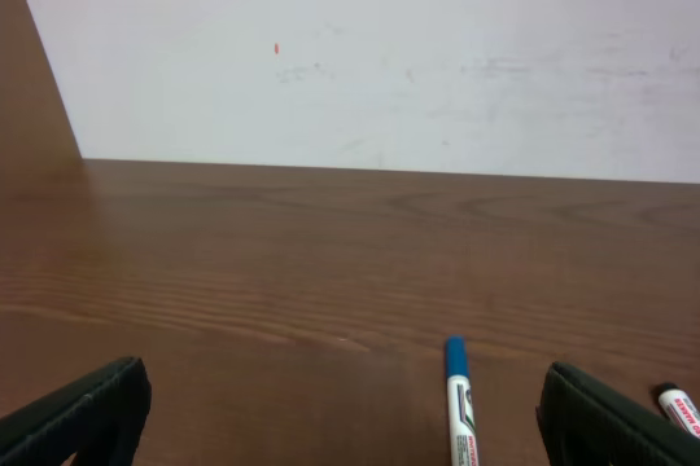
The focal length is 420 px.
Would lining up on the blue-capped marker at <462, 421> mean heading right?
Yes
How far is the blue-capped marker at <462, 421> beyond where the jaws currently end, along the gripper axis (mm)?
About 104 mm
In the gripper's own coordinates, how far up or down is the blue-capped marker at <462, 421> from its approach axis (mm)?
Down 137 mm
